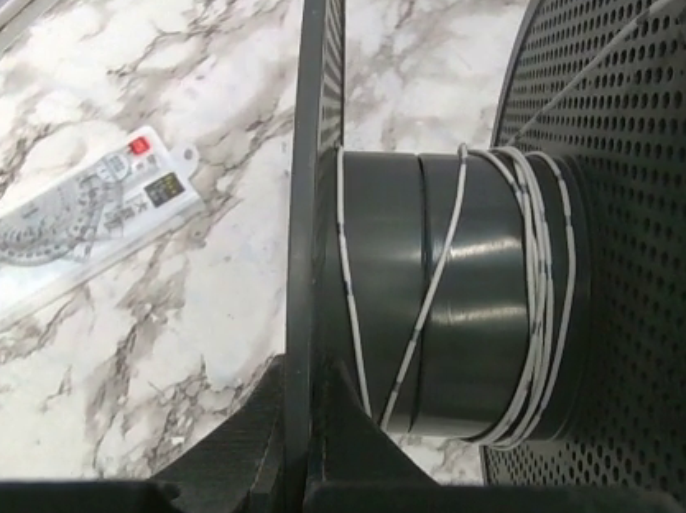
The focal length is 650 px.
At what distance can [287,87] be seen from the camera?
0.512 m

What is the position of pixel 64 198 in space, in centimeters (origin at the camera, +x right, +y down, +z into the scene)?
(-20.4, -4.3, 47.3)

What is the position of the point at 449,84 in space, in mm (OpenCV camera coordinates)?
(85, -136, 520)

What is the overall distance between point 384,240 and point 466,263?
20 mm

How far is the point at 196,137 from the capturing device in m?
0.497

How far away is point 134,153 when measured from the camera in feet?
1.588

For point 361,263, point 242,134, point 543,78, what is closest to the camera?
point 361,263

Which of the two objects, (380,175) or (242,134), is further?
(242,134)

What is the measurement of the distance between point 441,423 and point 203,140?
38.3 cm

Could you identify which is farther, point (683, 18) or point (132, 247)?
point (132, 247)

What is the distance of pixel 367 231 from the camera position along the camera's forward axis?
15.4 cm

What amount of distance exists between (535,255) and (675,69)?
0.050 metres

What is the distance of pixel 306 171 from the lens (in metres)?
0.099

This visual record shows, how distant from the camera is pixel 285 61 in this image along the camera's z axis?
52.0 centimetres

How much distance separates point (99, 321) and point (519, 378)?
365mm

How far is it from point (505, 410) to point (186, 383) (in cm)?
32.1

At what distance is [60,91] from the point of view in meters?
0.505

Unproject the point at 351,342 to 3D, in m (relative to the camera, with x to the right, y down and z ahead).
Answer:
(0.002, 0.020, 0.148)

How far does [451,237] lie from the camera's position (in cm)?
15.4

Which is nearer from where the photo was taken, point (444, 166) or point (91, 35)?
point (444, 166)

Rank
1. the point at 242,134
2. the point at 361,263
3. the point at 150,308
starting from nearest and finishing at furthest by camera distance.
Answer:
1. the point at 361,263
2. the point at 150,308
3. the point at 242,134

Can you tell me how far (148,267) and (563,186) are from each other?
363mm

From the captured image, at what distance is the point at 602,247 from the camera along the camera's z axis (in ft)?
0.470
